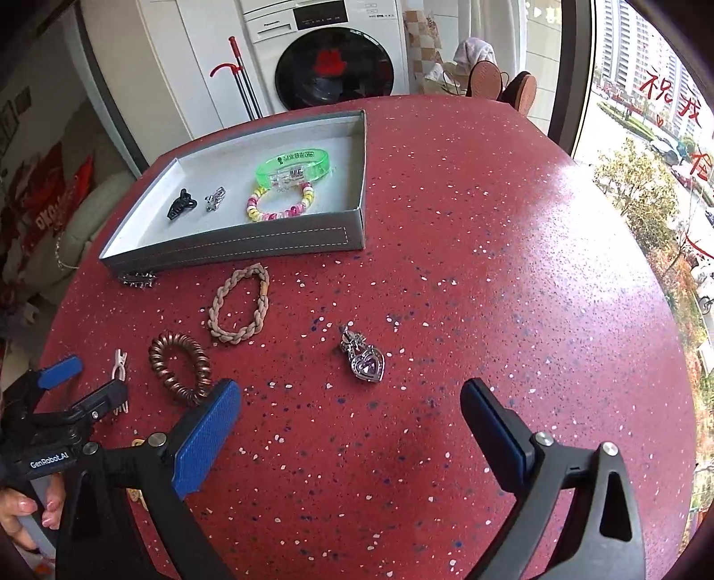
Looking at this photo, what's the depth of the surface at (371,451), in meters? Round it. Roughly 0.12 m.
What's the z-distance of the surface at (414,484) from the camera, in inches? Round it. The depth is 4 in.
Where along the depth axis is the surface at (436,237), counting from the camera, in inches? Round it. 7 in, roughly.
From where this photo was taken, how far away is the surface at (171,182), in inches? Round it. Around 12 in.
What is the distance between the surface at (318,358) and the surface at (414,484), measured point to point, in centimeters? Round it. Just about 9 cm.
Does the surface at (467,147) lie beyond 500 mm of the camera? no
